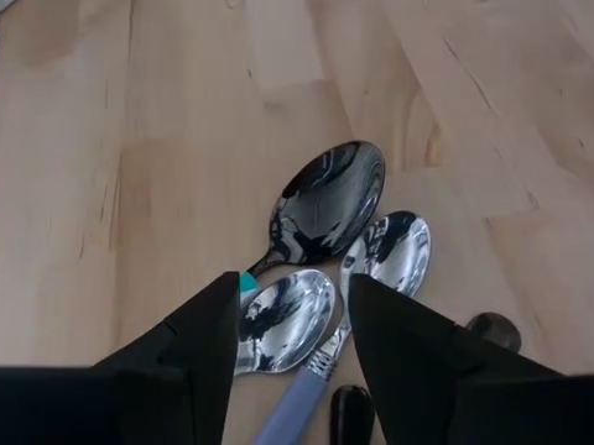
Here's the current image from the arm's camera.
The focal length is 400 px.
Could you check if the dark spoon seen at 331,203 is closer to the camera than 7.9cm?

no

